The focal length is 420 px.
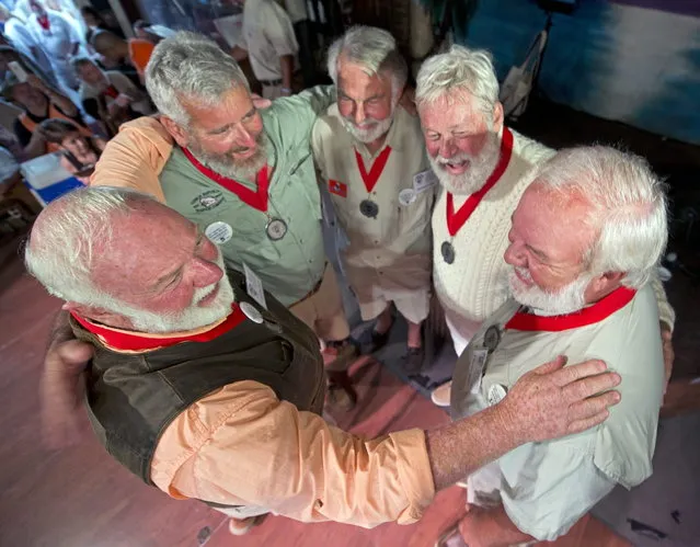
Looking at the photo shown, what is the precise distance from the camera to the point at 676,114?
9.48 feet

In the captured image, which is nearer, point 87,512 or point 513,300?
point 513,300

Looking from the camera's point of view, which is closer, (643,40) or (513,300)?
(513,300)

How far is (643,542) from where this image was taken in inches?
90.8

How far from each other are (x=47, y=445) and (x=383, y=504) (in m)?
1.14

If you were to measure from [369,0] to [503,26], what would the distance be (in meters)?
1.06

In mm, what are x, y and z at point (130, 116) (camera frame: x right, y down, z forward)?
(-2578, -1843, 4945)

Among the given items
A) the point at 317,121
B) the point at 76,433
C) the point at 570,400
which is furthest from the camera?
the point at 317,121

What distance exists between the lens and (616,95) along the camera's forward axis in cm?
307

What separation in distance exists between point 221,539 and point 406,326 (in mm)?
2018

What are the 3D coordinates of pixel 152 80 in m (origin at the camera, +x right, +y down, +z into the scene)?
(-0.87, -0.85, 1.86)

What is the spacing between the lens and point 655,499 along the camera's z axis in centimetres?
244

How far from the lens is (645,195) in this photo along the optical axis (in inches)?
48.3

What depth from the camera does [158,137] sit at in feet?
6.81

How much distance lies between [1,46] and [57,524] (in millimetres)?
4619

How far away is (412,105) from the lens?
2.35 metres

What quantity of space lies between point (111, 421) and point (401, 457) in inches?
33.9

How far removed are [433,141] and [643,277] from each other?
1043 mm

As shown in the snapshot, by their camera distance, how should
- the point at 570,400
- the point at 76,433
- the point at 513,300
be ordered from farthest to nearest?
the point at 513,300 → the point at 76,433 → the point at 570,400

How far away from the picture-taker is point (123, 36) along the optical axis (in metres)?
4.38

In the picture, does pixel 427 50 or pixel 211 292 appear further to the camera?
pixel 427 50

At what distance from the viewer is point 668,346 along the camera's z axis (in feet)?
5.61

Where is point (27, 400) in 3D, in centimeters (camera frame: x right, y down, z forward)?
(-265, 105, 346)
